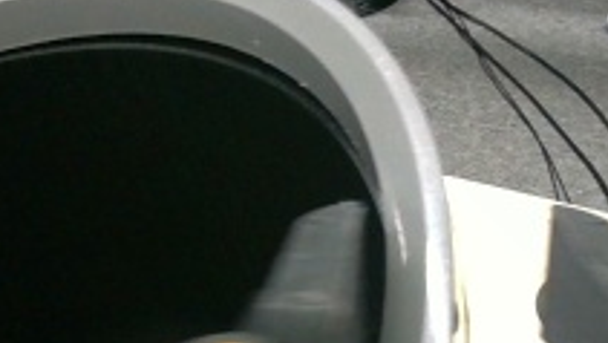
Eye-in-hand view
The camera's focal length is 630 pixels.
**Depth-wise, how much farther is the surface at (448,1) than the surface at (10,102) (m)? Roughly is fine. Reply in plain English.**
It's 1.6 m farther away.

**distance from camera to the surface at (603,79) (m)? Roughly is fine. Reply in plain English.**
Somewhere near 1.4 m.

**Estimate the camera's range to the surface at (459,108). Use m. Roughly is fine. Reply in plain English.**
I'd estimate 1.5 m.

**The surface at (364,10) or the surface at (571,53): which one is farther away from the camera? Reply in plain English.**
The surface at (364,10).

